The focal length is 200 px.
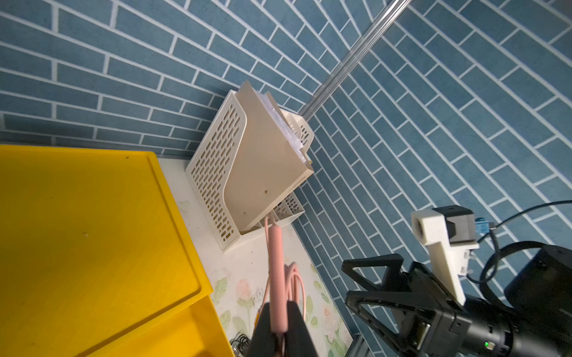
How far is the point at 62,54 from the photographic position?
0.327 meters

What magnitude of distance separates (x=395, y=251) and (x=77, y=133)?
2.868ft

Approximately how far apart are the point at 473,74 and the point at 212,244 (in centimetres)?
77.2

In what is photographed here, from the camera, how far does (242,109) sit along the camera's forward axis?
43.3cm

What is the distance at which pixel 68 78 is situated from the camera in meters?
0.354

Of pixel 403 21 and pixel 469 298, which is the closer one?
pixel 469 298

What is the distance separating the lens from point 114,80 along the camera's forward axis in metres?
0.391

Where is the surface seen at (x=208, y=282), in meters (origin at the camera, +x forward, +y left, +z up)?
(0.241, 0.085, -0.102)

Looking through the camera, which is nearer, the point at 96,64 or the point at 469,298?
the point at 469,298

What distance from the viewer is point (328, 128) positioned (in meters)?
0.732

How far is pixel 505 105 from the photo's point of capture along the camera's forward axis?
47.0cm

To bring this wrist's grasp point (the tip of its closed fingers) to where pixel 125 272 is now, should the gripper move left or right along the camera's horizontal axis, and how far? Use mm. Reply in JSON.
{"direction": "left", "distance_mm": 151}

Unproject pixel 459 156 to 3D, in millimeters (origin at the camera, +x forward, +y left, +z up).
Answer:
(522, -469, 87)

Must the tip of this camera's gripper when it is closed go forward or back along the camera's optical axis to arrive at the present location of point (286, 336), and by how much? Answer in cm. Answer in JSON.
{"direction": "back", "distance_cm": 2.5}

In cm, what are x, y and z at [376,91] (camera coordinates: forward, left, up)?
(63.2, -30.6, 29.5)

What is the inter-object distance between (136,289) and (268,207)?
0.966ft

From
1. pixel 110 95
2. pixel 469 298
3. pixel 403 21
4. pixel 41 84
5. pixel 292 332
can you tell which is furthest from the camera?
pixel 403 21

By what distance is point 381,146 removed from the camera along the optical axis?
2.073ft

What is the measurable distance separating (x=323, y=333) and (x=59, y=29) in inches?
33.07

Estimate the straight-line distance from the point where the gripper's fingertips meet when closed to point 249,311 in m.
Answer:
0.459

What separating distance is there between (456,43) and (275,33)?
0.468 meters

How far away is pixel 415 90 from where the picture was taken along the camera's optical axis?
572mm

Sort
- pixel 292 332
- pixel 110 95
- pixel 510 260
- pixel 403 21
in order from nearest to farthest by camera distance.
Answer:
pixel 292 332 < pixel 110 95 < pixel 510 260 < pixel 403 21

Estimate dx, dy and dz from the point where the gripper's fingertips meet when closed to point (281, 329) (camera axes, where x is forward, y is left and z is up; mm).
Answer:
(-27, -1, 6)

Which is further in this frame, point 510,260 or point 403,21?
point 403,21

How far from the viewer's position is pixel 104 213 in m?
0.210

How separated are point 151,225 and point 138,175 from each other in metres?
0.068
